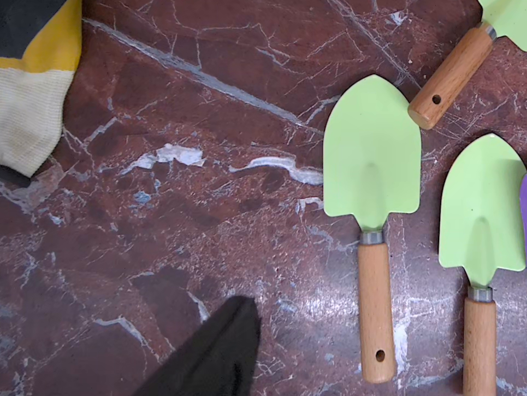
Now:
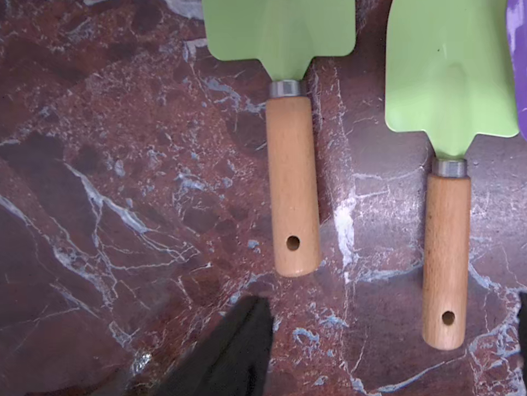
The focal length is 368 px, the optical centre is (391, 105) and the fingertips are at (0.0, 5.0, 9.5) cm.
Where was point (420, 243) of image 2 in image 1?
[456, 352]
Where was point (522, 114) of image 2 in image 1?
out of view
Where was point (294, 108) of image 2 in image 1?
[379, 252]
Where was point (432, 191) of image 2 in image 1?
[471, 312]
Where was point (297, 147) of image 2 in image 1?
[383, 281]
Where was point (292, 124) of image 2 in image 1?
[379, 264]
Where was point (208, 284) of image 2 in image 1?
[288, 394]
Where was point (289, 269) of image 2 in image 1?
[377, 377]
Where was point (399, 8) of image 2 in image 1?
[450, 183]
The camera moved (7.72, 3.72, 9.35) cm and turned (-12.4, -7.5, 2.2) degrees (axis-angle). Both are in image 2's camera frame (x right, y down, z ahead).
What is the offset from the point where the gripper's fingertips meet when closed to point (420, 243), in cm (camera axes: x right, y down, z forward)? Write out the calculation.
Same point in image 1: (456, 352)
Lens distortion: small
Corrected for the turn = (456, 352) rotated by (12.4, 7.5, -2.2) degrees = (505, 252)
Disparity in x = 505 - 420 = 85 px
Pixels from centre = 505 - 391 = 114 px
Depth = (focal length * move right - pixels from centre * move ahead) / disparity = (368 * 7.72 - 114 * 9.35) / 85 = (2840.96 - 1065.9) / 85 = 1775.06 / 85 = 20.9 cm
Right of the camera ~ 1.6 cm
Down from the camera ~ 7.3 cm
From the fingertips = (right, down, depth) - fingertips = (1.6, 7.3, 20.9) - (0.0, 5.0, 9.5) = (1.6, 2.3, 11.4) cm
Would the fingertips close on that exact spot? no
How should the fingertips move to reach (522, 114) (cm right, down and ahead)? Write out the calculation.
Same point in image 1: out of view, so can't triangulate
Estimated depth ~ 18.1 cm
Right of the camera = (x - centre x) * depth / focal length = (522 - 391) * 18.1 / 368 = 6.4 cm
Down from the camera = (y - centre y) * depth / focal length = (114 - 105) * 18.1 / 368 = 0.4 cm
From the fingertips = (right, down, depth) - fingertips = (6.4, 0.4, 18.1) - (0.0, 5.0, 9.5) = (6.4, -4.6, 8.6) cm
Would the fingertips close on that exact spot? no
